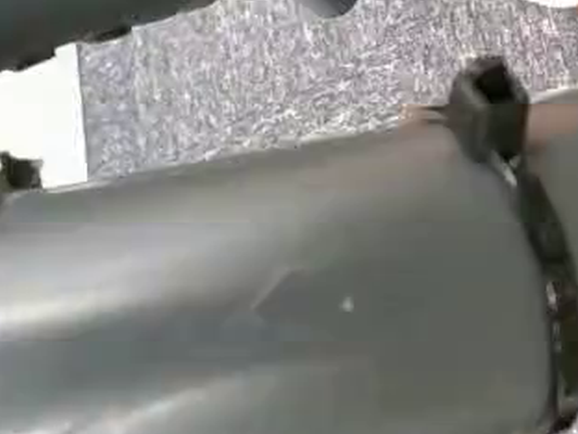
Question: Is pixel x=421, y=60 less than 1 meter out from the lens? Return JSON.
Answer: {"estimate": true}

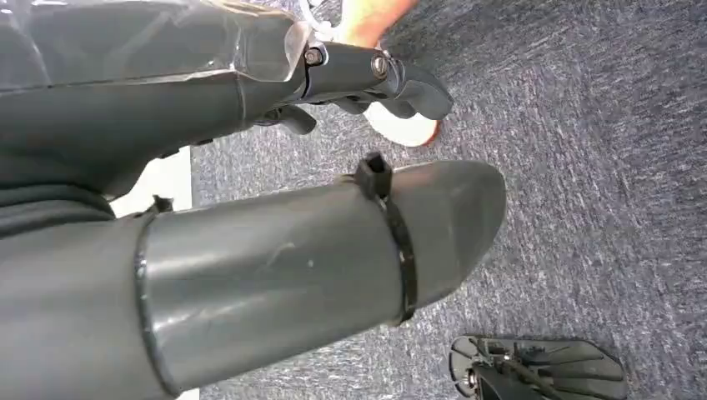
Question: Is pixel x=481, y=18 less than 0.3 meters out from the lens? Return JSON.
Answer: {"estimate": false}

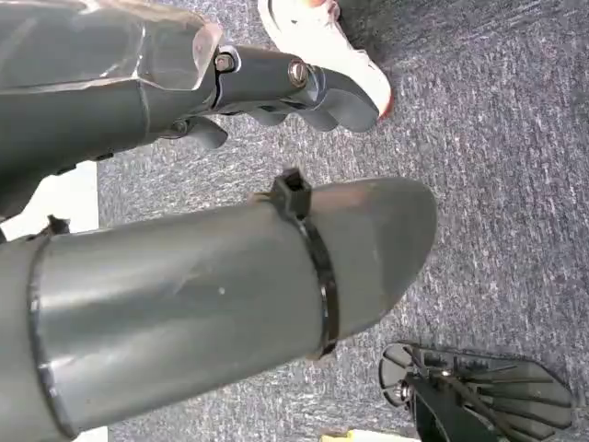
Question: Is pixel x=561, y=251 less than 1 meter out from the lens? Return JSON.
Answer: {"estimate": true}

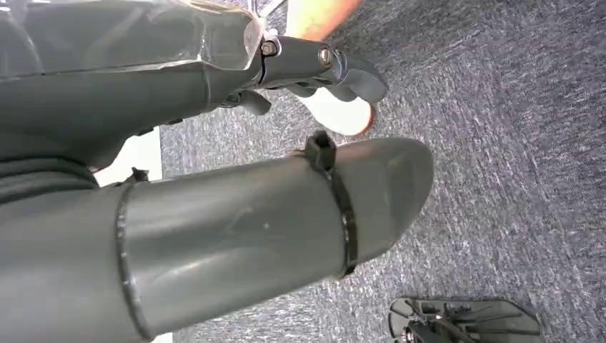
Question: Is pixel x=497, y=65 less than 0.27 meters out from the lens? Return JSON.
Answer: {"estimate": false}

